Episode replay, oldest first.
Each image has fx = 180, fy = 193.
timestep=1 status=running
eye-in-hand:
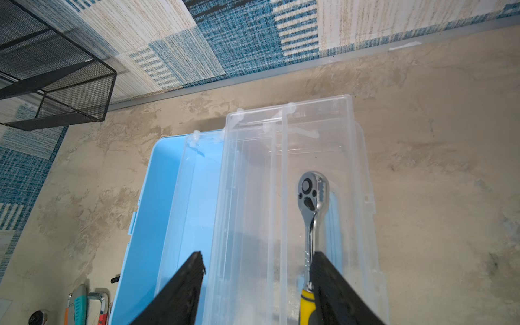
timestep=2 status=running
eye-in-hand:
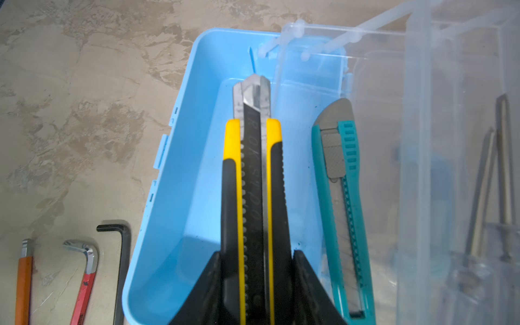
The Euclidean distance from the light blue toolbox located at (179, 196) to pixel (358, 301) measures one hundred eighty millimetres.
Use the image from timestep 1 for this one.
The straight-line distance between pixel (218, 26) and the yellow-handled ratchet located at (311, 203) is three hundred forty-five millimetres.
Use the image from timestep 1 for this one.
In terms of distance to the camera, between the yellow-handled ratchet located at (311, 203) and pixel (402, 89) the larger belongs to pixel (402, 89).
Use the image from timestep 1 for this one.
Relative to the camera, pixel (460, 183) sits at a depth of two hundred seventeen millimetres.
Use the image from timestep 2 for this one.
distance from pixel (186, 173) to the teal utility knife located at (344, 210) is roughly one hundred sixty-four millimetres
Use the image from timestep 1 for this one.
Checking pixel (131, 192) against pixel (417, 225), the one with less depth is pixel (417, 225).
